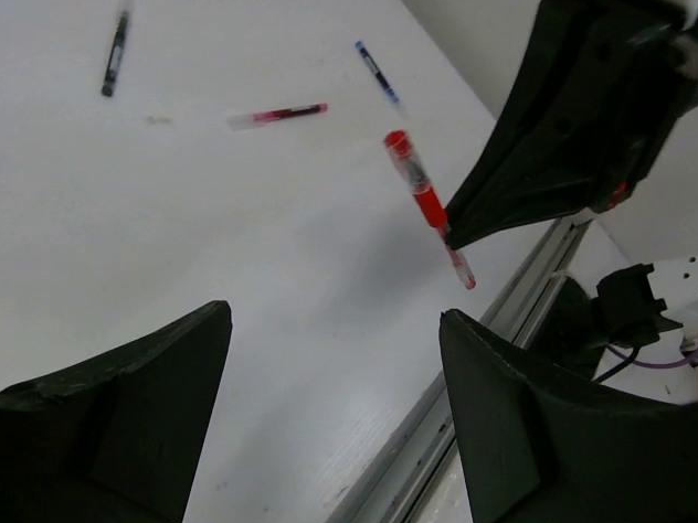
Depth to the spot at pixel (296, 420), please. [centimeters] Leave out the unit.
37.6

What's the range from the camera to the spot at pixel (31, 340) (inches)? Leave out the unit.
12.0

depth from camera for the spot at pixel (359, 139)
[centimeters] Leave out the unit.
56.7

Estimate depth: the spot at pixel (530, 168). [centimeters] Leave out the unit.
20.4

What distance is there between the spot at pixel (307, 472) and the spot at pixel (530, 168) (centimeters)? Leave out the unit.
29.9

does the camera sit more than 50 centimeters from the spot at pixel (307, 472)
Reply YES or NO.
NO

